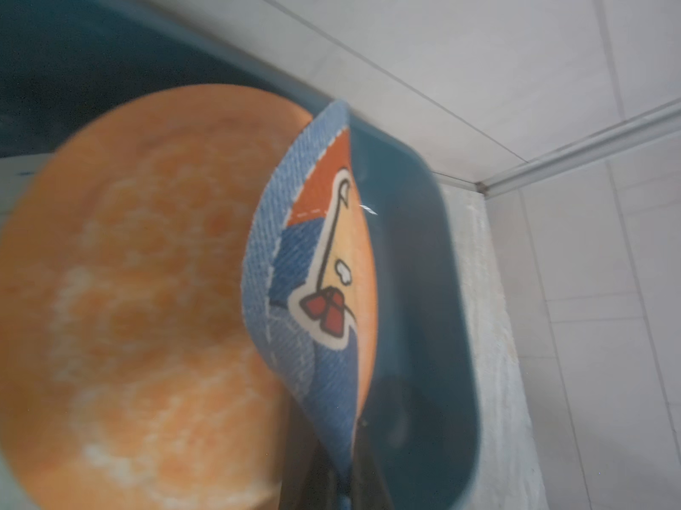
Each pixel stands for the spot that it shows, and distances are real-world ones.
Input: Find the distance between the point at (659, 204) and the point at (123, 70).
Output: Roughly 63.3 centimetres.
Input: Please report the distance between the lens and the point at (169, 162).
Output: Roughly 12.3 centimetres.
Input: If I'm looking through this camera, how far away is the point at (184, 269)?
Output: Roughly 12.4 centimetres.
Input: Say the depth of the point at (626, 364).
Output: Roughly 44.1 centimetres.
